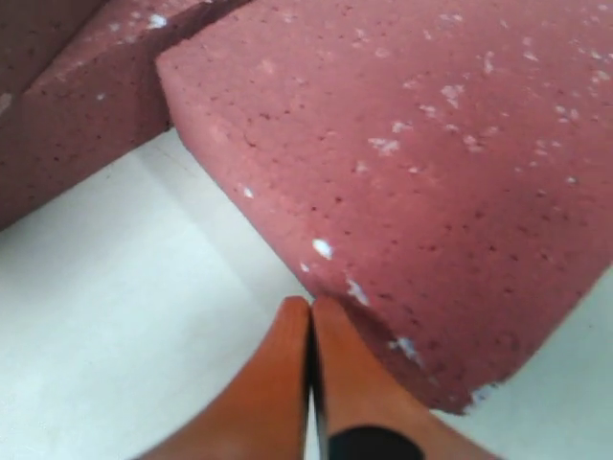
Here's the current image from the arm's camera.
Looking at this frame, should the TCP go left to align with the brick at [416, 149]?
No
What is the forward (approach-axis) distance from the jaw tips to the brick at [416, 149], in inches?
Around 0.7 inches forward.
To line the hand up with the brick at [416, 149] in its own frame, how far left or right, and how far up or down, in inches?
It's 1.1 inches right and 1.7 inches up.
